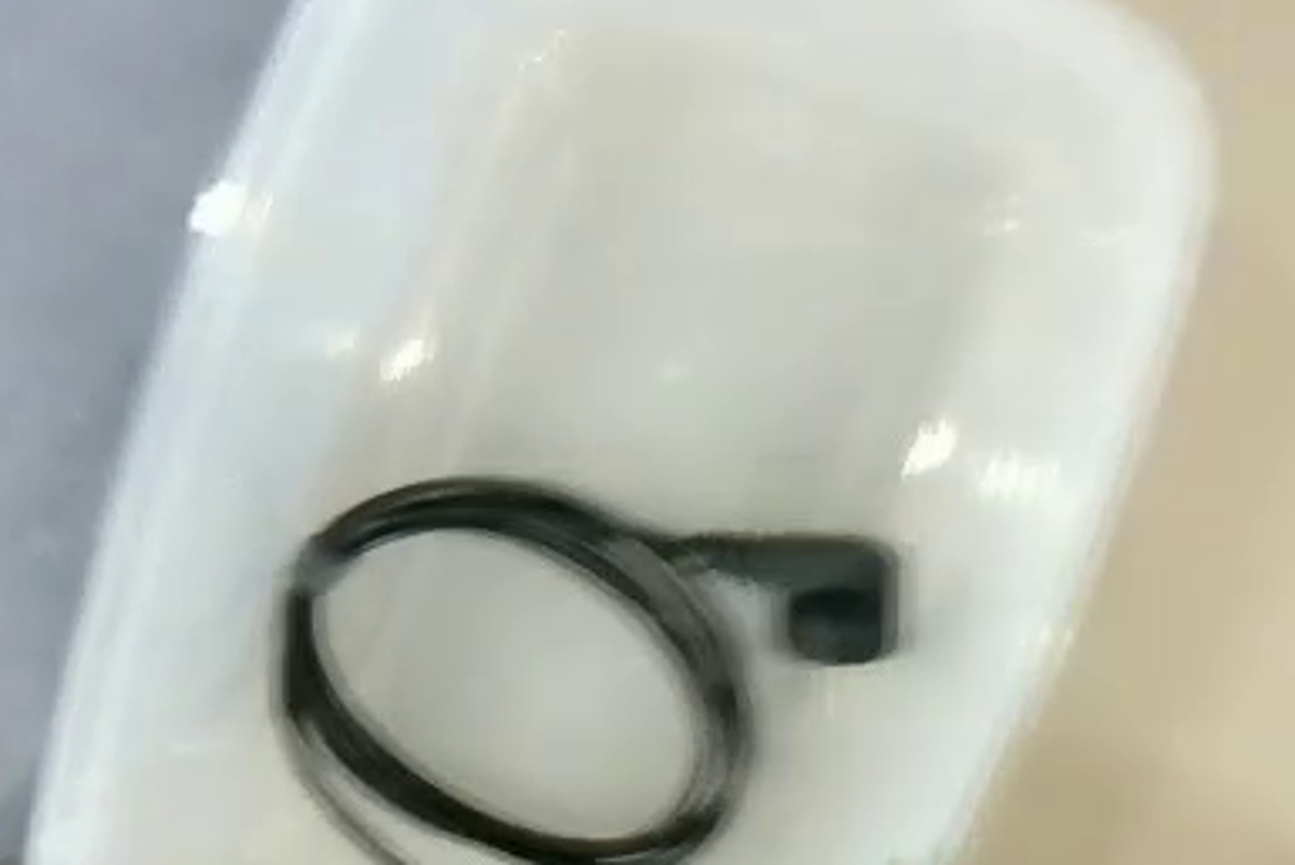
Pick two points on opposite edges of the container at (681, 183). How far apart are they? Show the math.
Real span ~ 22.5 cm
Edge pixels: (152, 370), (1034, 701)
Span in the image = sqrt((1034 - 152)**2 + (701 - 370)**2) = 942 px
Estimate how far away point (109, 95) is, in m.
1.324
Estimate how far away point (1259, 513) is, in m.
0.343
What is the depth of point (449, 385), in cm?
36.8
